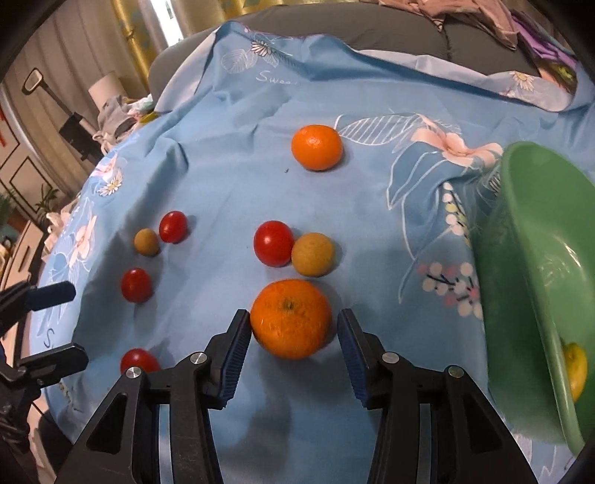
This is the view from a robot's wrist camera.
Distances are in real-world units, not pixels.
The estimated distance from point (387, 391) to point (135, 232) is 0.24 metres.
The distance from point (276, 278) to point (199, 327) is 0.06 metres.
Measured from the camera, point (276, 278) is 0.15 metres away.
Along the camera's viewing axis, point (431, 156) is 0.14 metres out.
The distance between the camera and point (135, 232) comes out to 0.18 metres.
